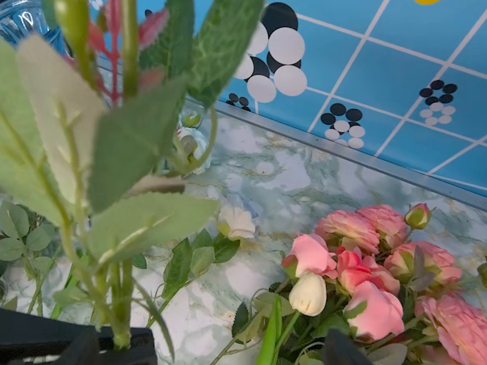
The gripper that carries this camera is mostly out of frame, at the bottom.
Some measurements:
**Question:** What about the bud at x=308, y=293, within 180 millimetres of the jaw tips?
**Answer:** No.

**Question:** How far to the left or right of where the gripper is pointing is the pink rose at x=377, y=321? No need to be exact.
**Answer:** 175 millimetres right.

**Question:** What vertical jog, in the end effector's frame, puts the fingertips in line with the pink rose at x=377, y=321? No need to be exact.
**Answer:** 153 millimetres down.

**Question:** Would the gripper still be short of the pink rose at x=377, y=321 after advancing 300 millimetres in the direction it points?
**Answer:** No.

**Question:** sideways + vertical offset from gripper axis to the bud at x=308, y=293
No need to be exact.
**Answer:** 115 millimetres right, then 150 millimetres down.

